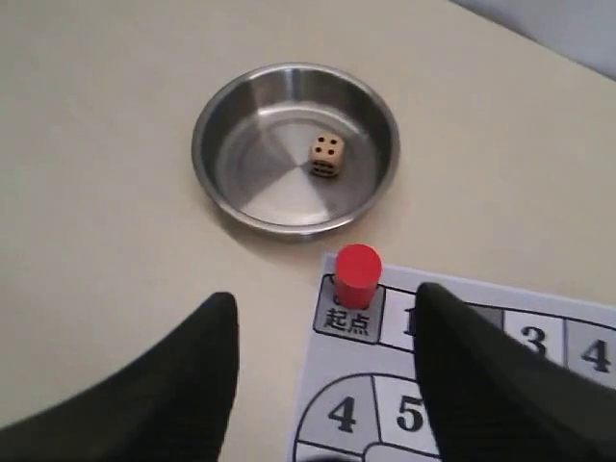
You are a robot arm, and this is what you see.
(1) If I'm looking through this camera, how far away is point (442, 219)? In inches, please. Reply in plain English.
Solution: The estimated depth of point (442, 219) from the camera is 16.5in.
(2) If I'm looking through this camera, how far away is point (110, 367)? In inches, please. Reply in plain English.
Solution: The estimated depth of point (110, 367) from the camera is 14.3in.
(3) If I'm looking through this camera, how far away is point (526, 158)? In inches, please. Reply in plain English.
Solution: The estimated depth of point (526, 158) from the camera is 17.7in.
